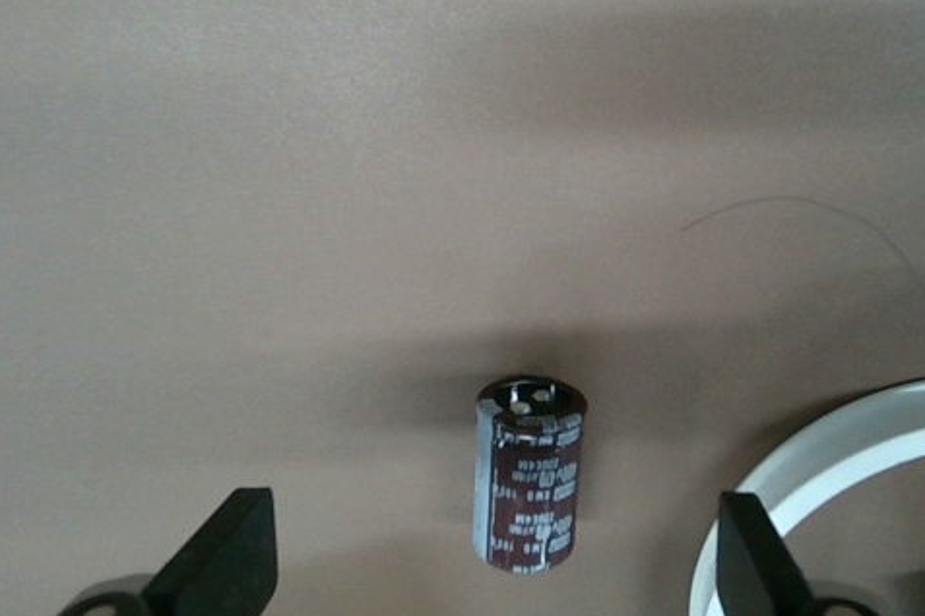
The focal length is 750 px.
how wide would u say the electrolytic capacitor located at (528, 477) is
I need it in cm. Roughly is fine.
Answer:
A gripper closing on the electrolytic capacitor located at (528, 477) needs an opening of about 3 cm.
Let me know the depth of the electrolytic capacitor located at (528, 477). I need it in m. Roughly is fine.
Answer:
The distance from the camera to the electrolytic capacitor located at (528, 477) is 0.20 m.
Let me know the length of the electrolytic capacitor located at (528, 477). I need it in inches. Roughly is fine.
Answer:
Judging from the image, the electrolytic capacitor located at (528, 477) is about 2 in long.
